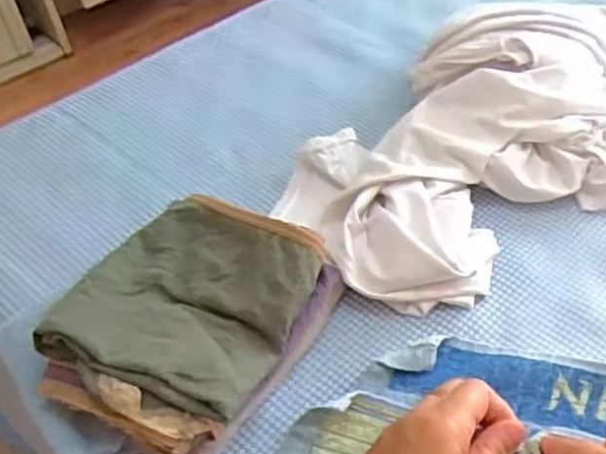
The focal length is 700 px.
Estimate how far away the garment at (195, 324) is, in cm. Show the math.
Edge pixels: (80, 278), (280, 358)
Physical size ≈ 13.4 cm
Apparent size = √((280 − 80)² + (358 − 278)²) = 215 px
Depth = focal length × physical size / apparent size = 700 × 13.4 / 215 = 43.6 cm
